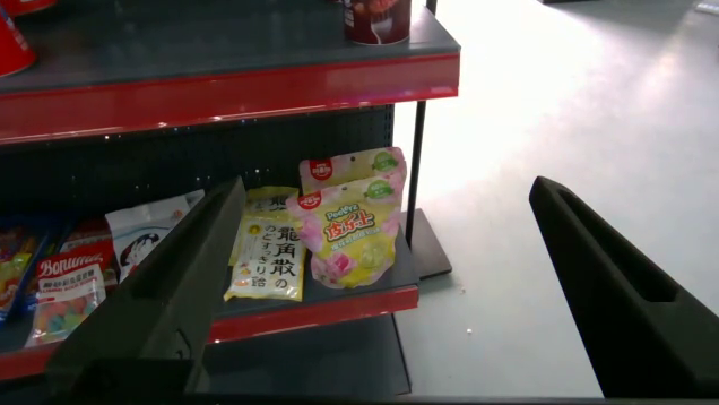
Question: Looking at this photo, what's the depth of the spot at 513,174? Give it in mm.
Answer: 1769 millimeters

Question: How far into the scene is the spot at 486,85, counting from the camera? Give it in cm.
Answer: 233.2 centimeters

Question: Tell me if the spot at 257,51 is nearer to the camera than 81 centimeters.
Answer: yes

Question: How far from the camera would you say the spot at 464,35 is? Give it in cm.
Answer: 282.6 centimeters

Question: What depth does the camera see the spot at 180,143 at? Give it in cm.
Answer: 74.1 centimeters

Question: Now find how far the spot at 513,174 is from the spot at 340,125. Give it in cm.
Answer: 124.9 centimeters

